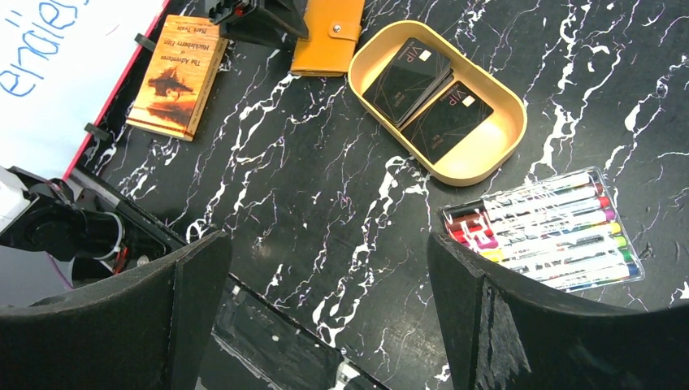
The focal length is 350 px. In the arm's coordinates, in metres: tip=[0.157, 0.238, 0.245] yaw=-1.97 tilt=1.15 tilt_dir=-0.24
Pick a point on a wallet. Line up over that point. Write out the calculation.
Wallet: at (323, 52)
Where the gripper would land: (412, 267)
Offset right in the picture ≈ -0.089 m
Offset up in the picture ≈ 0.259 m
Picture right, in the arm's axes = (cos(yaw), sin(yaw)) = (cos(-1.97), sin(-1.97)) = (-0.389, -0.921)
Picture up, in the arm's axes = (-sin(yaw), cos(yaw)) = (0.921, -0.389)
Move = offset right × picture right + offset up × picture up = -0.089 × (-0.389, -0.921) + 0.259 × (0.921, -0.389) = (0.273, -0.019) m
Goal = tip + move = (0.157, 0.238) + (0.273, -0.019) = (0.430, 0.219) m
Distance to move = √(0.273² + (-0.019)²) = 0.274 m
Lined up before moving (within 0.02 m)? 0.274 ≥ 0.02, so no
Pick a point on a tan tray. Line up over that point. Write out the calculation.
Tan tray: at (484, 149)
Where the gripper would land: (412, 267)
Offset right in the picture ≈ 0.081 m
Offset up in the picture ≈ 0.114 m
Picture right, in the arm's axes = (cos(yaw), sin(yaw)) = (cos(-1.97), sin(-1.97)) = (-0.389, -0.921)
Picture up, in the arm's axes = (-sin(yaw), cos(yaw)) = (0.921, -0.389)
Move = offset right × picture right + offset up × picture up = 0.081 × (-0.389, -0.921) + 0.114 × (0.921, -0.389) = (0.073, -0.119) m
Goal = tip + move = (0.157, 0.238) + (0.073, -0.119) = (0.230, 0.119) m
Distance to move = √(0.073² + (-0.119)²) = 0.140 m
Lined up before moving (within 0.02 m)? 0.140 ≥ 0.02, so no
